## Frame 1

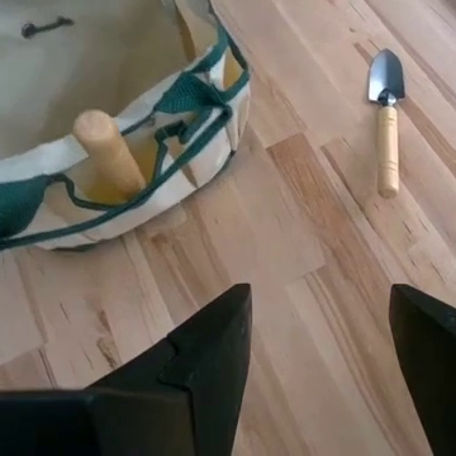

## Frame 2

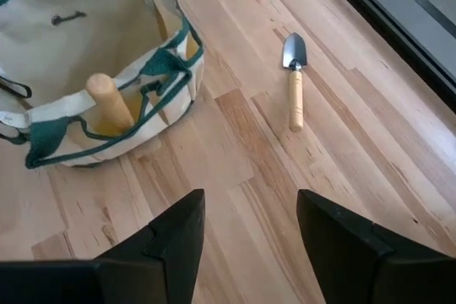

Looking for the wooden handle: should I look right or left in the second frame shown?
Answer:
left
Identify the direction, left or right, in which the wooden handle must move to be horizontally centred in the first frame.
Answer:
right
